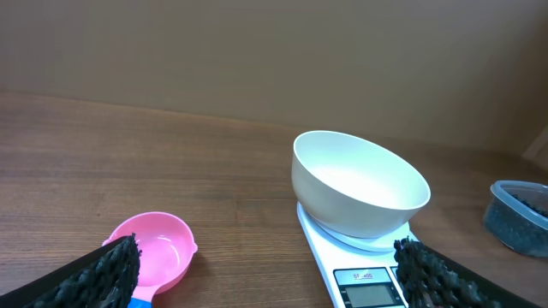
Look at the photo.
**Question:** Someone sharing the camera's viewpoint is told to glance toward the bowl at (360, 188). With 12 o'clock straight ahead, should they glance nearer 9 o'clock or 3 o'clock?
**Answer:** 3 o'clock

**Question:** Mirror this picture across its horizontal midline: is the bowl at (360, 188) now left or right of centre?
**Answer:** Right

